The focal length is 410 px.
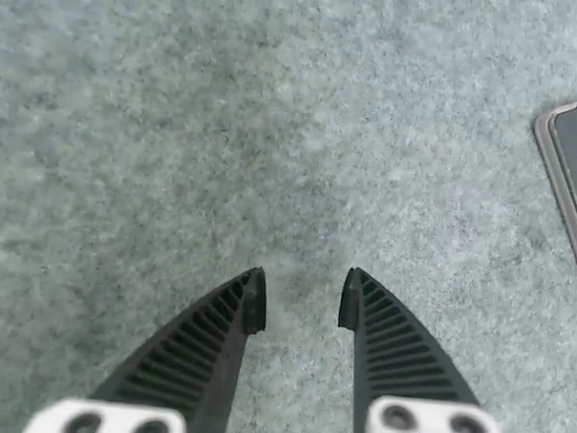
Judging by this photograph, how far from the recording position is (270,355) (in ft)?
0.508

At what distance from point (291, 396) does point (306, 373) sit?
0.033ft

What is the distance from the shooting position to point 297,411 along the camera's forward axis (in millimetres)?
156

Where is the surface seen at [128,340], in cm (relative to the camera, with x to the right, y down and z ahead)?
(-5.3, 4.3, 13.9)

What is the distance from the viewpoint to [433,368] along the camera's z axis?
0.294ft

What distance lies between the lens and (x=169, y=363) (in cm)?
9.1

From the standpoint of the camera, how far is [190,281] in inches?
5.87

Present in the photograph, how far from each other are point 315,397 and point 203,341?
0.080 m

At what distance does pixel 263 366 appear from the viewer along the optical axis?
0.153 m

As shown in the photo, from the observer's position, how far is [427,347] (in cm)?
9.6

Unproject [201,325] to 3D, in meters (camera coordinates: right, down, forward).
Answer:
(-0.021, 0.028, 0.104)

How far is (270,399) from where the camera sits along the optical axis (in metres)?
0.153

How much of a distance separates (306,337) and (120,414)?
9.8 centimetres

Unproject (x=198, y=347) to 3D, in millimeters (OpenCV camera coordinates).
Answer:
(-20, 31, 96)

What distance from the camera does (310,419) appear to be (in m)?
0.158
